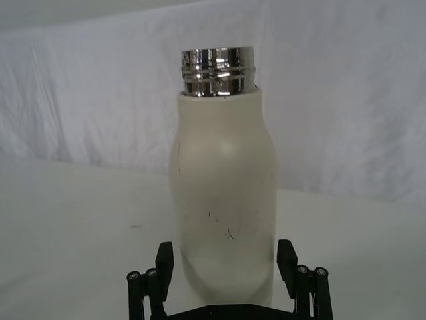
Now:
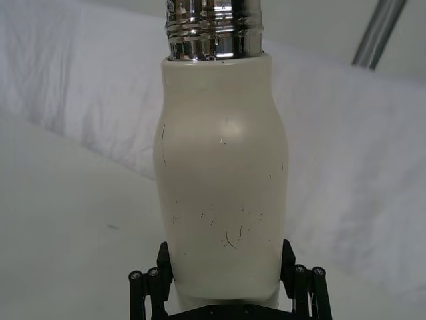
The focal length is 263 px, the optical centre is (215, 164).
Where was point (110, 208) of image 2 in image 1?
[130, 211]
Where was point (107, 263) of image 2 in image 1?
[139, 260]
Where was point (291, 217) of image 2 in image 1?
[314, 167]
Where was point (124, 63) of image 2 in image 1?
[102, 71]
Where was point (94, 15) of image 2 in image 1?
[60, 35]
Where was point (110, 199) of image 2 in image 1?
[128, 203]
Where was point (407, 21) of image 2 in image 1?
out of view
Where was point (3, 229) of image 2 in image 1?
[34, 257]
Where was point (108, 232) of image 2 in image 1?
[134, 232]
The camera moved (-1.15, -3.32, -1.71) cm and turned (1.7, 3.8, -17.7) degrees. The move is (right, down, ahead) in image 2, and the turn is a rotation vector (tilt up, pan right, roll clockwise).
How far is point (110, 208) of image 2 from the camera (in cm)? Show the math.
Match in image 1: (130, 211)
Lens distortion: small
With the camera's turn undone = (130, 211) rotated by (-1.7, -3.8, 17.7) degrees = (98, 189)
Disparity in y = 189 - 208 = -19 px
Pixels from centre = 189 - 164 = 25 px
Depth = (focal length × move down - pixels from centre × move ahead) / disparity = (263 × (-3.32) - 25 × (-1.71)) / (-19) = (-873.16 - (-42.75)) / (-19) = -830.41 / (-19) = 43.7 cm
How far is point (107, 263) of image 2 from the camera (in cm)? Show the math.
Match in image 1: (139, 260)
Lens distortion: small
With the camera's turn undone = (139, 260) rotated by (-1.7, -3.8, 17.7) degrees = (91, 240)
Disparity in y = 240 - 263 = -23 px
Pixels from centre = 240 - 164 = 76 px
Depth = (focal length × move down - pixels from centre × move ahead) / disparity = (263 × (-3.32) - 76 × (-1.71)) / (-23) = (-873.16 - (-129.96)) / (-23) = -743.2 / (-23) = 32.3 cm
